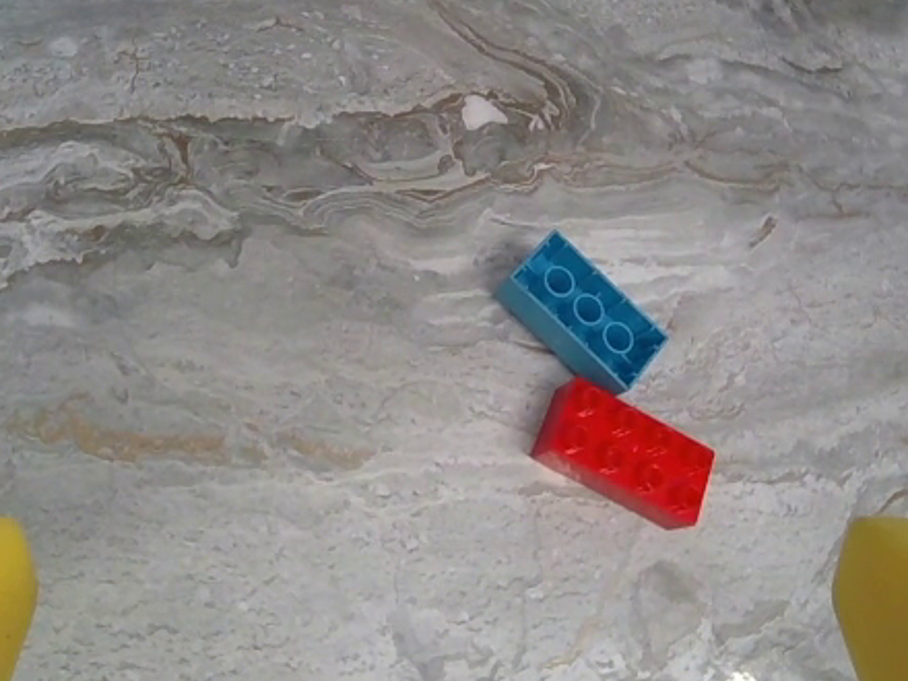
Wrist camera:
gripper lateral delta to the loose blue brick at (582, 312): 2.4 inches to the right.
tool tip to the loose blue brick at (582, 312) along axis: 8.6 inches.
approach-axis distance from the gripper tips to the loose red brick at (622, 452): 6.9 inches.
hand lateral shift for the loose red brick at (622, 452): 2.8 inches to the right.
